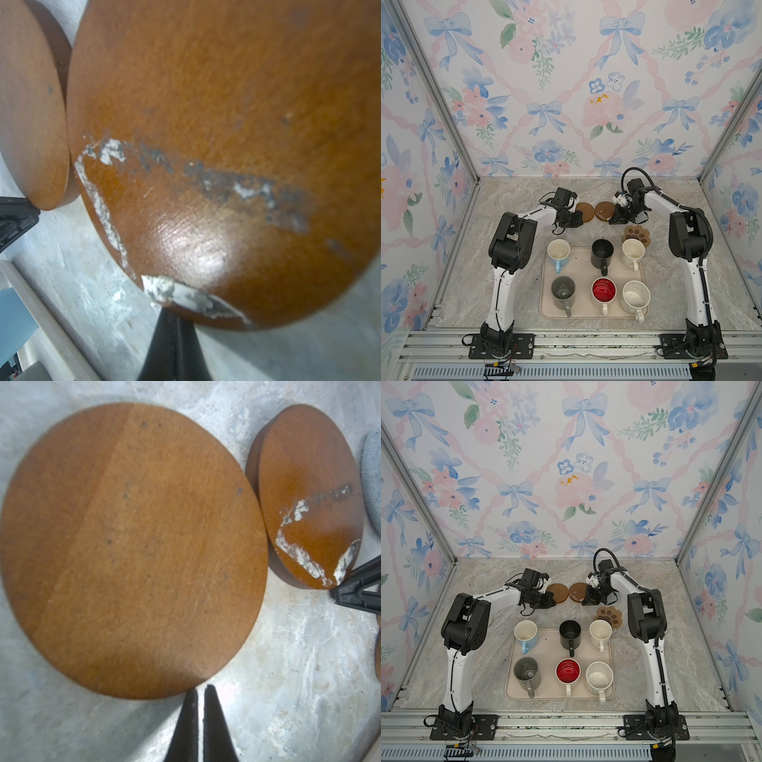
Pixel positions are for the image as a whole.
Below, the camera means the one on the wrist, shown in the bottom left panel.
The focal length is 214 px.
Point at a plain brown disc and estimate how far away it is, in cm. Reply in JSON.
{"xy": [131, 549], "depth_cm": 8.0}
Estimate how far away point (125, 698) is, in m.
0.077
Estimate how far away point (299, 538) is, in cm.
12.6
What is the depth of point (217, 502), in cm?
9.9
